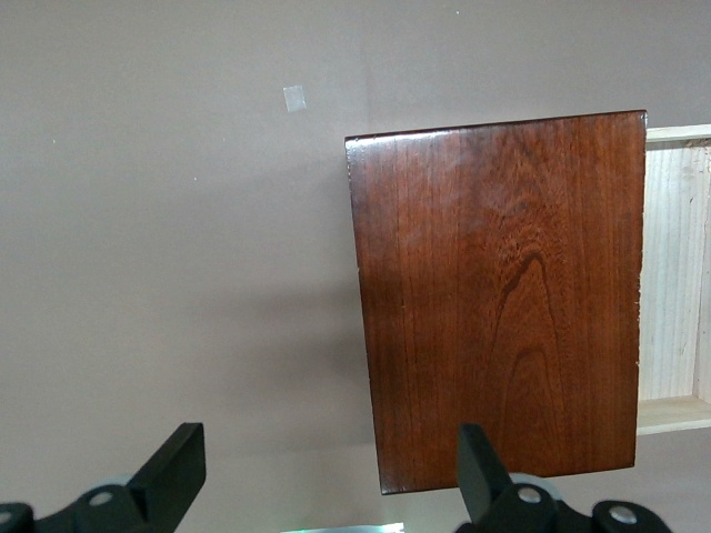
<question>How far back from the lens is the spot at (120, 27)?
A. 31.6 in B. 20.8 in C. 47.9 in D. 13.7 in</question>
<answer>B</answer>
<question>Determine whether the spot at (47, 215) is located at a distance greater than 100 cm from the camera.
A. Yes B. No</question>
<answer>B</answer>
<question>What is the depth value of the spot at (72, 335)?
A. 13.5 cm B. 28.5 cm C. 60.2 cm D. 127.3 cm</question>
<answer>C</answer>
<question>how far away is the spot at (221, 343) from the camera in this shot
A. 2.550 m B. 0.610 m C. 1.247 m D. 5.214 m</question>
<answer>B</answer>
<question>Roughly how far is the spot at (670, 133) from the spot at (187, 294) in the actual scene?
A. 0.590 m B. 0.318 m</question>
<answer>A</answer>
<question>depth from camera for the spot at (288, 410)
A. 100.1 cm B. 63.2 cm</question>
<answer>B</answer>
